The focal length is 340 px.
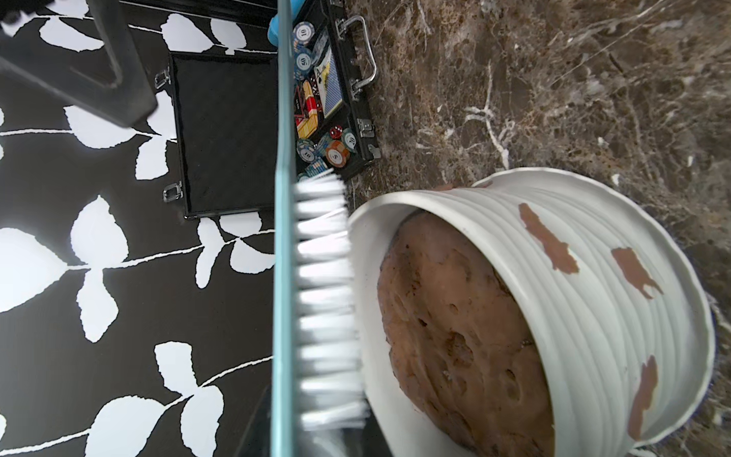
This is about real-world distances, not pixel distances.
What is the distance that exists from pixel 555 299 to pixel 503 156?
0.688 ft

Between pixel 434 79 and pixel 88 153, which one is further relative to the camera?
pixel 88 153

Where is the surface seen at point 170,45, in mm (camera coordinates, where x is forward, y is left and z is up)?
(608, 387, 341)

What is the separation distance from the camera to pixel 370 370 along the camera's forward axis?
0.33m

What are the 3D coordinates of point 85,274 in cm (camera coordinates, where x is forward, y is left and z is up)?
(45.1, 41.2, -6.4)

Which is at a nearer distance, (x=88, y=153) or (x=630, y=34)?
(x=630, y=34)

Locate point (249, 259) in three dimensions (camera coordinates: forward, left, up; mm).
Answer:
(602, 215, -52)

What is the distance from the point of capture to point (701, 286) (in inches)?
10.47

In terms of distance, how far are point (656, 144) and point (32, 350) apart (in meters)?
0.69

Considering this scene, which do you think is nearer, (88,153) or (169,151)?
(88,153)

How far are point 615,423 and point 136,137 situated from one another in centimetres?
66.2

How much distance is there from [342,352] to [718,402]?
31.4cm

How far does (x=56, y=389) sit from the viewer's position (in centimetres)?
40.6

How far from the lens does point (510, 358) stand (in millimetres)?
232

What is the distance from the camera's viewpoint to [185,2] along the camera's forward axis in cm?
63.2

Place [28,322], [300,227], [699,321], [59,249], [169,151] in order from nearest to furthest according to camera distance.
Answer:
[300,227] → [699,321] → [28,322] → [59,249] → [169,151]

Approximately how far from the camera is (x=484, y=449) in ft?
0.91

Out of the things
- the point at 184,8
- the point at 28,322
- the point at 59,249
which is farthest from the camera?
the point at 184,8

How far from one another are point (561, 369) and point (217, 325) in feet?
1.68

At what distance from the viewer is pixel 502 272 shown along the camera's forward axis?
0.17 metres

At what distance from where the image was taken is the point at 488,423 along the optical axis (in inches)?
10.35

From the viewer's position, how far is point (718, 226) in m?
0.26

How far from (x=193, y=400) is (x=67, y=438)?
0.507ft
